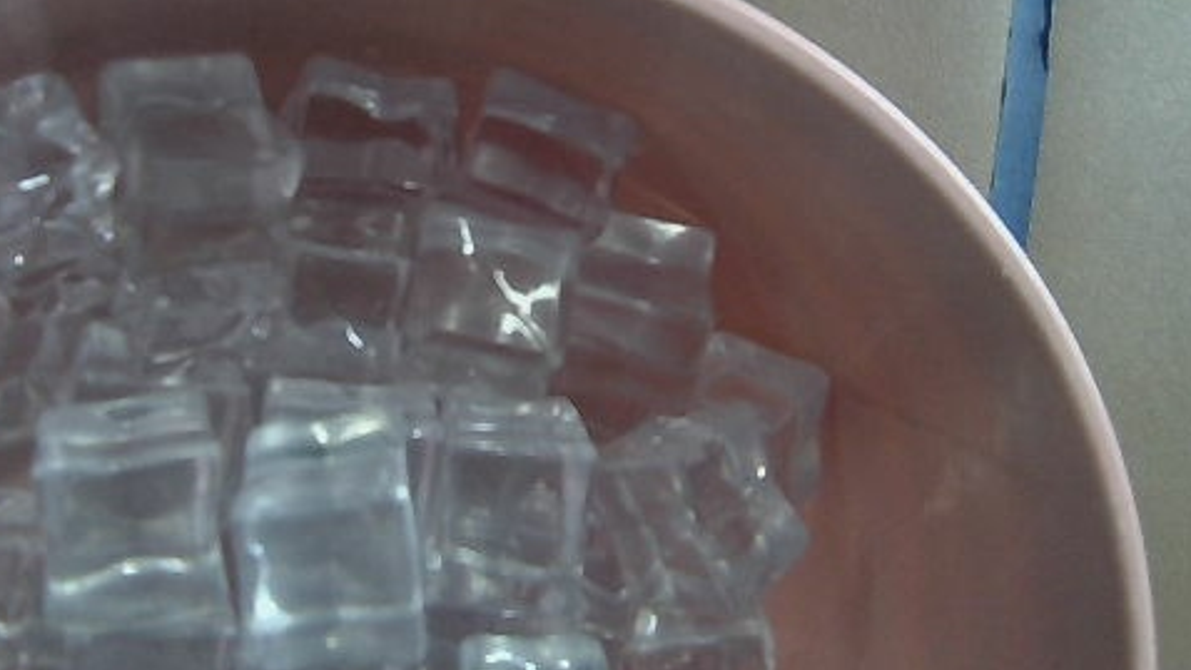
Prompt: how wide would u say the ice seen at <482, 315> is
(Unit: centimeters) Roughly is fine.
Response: about 2 centimeters

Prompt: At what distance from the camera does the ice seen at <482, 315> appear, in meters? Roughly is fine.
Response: about 0.16 meters

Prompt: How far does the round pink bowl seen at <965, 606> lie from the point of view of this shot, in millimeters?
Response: about 165 millimeters

